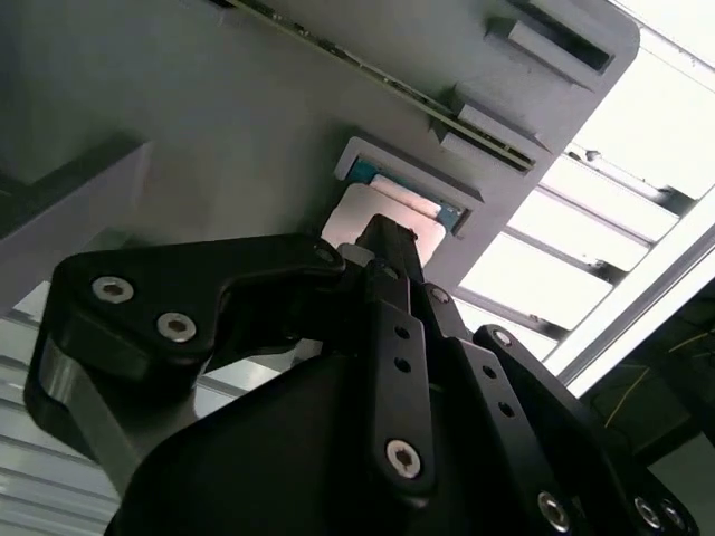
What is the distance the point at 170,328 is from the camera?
7.0 cm

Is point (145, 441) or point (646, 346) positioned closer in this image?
point (145, 441)

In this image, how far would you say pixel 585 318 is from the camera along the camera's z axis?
218 mm

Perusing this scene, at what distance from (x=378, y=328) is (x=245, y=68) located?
0.115 meters

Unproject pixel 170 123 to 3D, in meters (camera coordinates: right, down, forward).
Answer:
(-0.071, -0.054, 0.168)

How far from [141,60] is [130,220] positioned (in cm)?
6.7

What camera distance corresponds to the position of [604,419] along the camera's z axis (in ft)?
4.771

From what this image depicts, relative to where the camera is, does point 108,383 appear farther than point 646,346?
No

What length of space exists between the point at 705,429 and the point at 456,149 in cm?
132.5

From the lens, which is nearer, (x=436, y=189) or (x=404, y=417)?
(x=404, y=417)

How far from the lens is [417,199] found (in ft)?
0.547

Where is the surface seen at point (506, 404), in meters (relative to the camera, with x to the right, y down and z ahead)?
(0.029, 0.027, 0.086)

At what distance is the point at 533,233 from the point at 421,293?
0.309ft

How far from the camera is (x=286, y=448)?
0.065 m

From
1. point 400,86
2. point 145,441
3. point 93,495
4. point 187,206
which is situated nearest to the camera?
point 145,441

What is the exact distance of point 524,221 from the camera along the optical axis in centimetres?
19.1

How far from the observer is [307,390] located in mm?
77

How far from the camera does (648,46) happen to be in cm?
15.4

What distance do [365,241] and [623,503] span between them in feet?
0.335

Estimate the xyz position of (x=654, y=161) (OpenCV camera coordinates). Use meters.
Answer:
(0.120, -0.042, 0.176)

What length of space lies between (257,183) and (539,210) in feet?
0.391

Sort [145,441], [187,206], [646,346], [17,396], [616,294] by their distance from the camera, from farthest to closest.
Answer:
1. [646,346]
2. [17,396]
3. [616,294]
4. [187,206]
5. [145,441]

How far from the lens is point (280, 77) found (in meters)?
0.158
